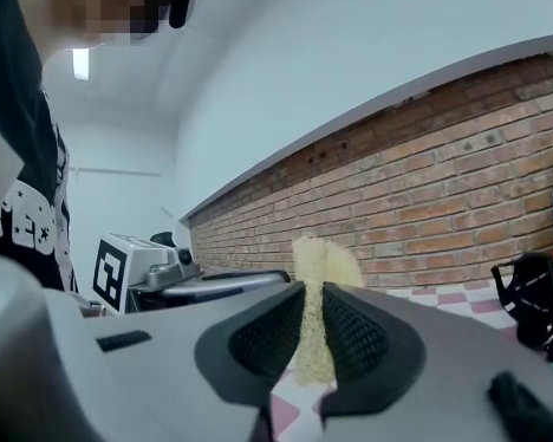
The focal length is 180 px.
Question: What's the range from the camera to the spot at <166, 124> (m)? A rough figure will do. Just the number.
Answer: 2.67

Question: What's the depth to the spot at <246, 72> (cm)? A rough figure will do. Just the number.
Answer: 104

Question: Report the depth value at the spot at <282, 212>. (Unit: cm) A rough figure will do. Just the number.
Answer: 103

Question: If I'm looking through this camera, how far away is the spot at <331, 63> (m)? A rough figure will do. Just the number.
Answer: 0.54

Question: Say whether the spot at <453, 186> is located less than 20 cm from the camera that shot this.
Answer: No

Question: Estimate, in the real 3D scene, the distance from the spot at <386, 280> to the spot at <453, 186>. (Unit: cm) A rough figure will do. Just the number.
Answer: 43

